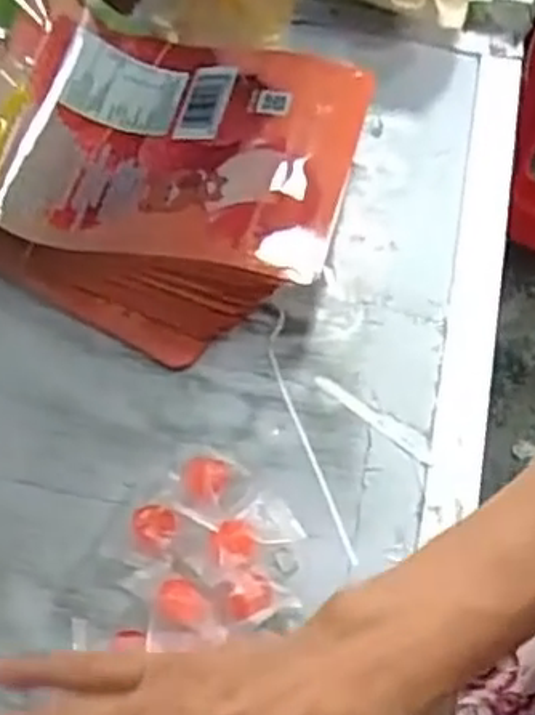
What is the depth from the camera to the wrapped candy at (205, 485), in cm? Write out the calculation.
Opposite edges: (175, 480), (244, 480)
Real span across the line of sight: about 3.3 cm
Span in the image = 244 - 175 = 69 px
Focal length: about 930 px
Distance from the camera = focal length * real span / span in the image = 930 * 3.3 / 69 = 44.5 cm
